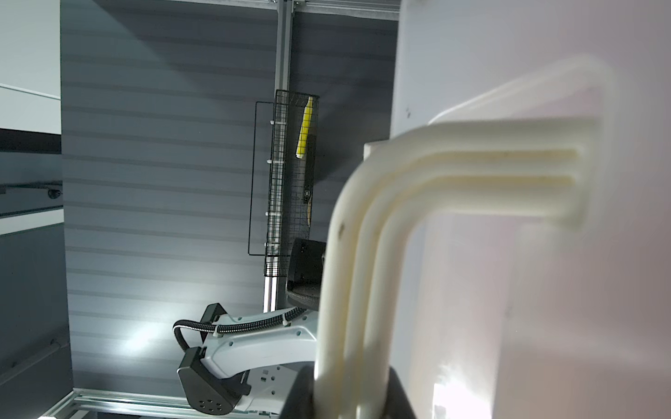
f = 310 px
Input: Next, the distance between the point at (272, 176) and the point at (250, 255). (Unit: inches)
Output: About 8.1 in.
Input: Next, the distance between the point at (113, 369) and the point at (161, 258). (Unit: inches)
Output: About 13.0 in.
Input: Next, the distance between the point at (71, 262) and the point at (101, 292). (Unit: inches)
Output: About 4.1 in.
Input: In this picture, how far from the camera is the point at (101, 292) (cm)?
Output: The depth is 86.9 cm.
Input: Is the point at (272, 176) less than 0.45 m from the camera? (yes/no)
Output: No
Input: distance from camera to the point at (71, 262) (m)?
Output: Around 0.862 m.
